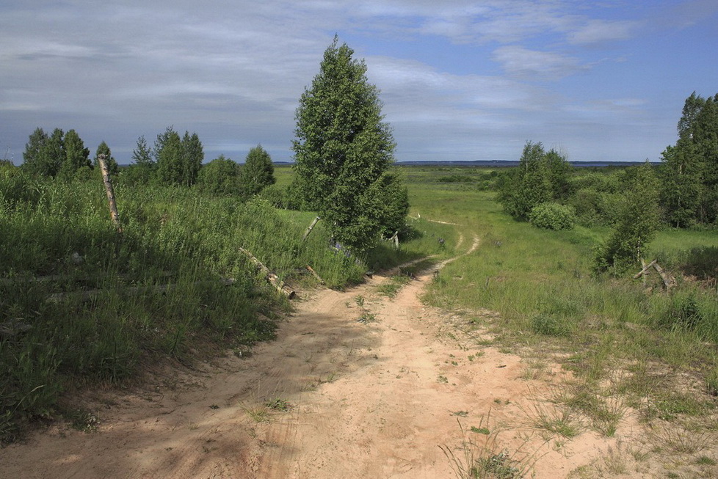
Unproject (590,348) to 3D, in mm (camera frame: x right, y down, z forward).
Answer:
(3395, 1593, 6500)

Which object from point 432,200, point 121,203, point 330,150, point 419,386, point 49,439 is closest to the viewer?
point 49,439

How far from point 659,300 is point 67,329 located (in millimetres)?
10153

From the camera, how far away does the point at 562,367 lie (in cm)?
581

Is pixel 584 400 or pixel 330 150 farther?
pixel 330 150

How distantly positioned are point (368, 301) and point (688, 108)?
207ft

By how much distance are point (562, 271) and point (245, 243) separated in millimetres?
17219

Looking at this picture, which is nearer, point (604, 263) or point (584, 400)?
point (584, 400)

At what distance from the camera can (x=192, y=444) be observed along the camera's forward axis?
12.9 feet

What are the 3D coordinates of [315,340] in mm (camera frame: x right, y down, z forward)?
(-766, 1776, 7773)

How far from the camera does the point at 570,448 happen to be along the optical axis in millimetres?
4020

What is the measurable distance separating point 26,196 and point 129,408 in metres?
7.08

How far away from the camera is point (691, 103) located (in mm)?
55438

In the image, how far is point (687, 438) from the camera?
3975 millimetres

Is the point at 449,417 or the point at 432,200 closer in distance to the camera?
the point at 449,417

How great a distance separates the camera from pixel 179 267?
861cm

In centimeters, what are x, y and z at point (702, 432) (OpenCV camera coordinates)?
(314, 177, 405)

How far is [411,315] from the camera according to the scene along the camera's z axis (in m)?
10.2

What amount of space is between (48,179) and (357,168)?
27.5ft

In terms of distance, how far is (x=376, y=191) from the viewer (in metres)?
14.6

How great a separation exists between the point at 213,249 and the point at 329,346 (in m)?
4.12

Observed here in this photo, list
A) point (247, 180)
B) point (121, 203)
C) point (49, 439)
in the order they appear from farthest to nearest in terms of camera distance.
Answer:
point (247, 180), point (121, 203), point (49, 439)

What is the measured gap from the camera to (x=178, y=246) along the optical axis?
9.44m
